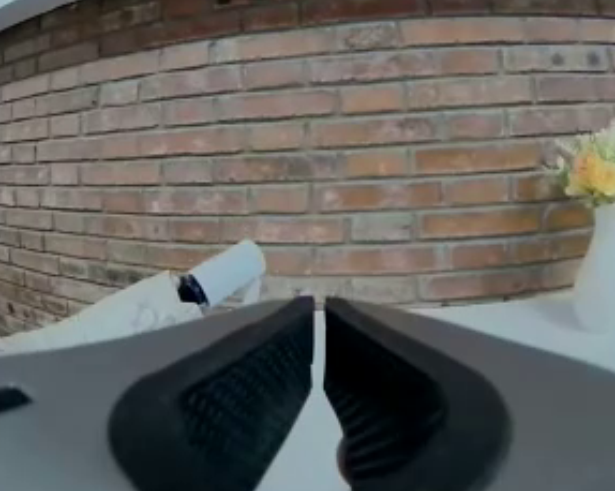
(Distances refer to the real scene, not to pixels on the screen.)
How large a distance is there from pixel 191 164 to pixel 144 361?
0.603 meters

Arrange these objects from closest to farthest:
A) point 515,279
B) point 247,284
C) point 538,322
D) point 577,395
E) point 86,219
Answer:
point 577,395 < point 247,284 < point 538,322 < point 515,279 < point 86,219

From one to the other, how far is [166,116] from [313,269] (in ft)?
1.402

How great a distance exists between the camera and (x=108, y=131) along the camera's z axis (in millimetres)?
633

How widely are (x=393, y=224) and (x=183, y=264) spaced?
1.427ft

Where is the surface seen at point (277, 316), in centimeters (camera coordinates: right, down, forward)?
(-1.0, 2.3, 10.8)

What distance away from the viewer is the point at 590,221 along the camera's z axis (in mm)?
519

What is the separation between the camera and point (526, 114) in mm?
482

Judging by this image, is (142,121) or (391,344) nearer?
(391,344)

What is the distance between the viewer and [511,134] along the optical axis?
0.498 m

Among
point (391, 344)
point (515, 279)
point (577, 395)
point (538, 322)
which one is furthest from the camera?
point (515, 279)

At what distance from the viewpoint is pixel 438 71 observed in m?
0.487

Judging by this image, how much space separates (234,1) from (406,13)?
341mm

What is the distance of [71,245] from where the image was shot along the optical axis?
0.739m

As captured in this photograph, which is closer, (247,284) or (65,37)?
(247,284)

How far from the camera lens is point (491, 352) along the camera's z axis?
7.9cm

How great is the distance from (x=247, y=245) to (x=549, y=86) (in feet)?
1.947

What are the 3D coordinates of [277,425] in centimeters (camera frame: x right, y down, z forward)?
(-1.0, 6.0, 10.7)

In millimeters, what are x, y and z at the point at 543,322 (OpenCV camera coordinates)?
(390, 153, 496)

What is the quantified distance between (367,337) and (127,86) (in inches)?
29.13

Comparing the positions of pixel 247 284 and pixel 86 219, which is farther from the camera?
pixel 86 219

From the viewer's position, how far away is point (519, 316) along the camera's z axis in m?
0.533

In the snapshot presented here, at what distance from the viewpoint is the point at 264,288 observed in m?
0.662
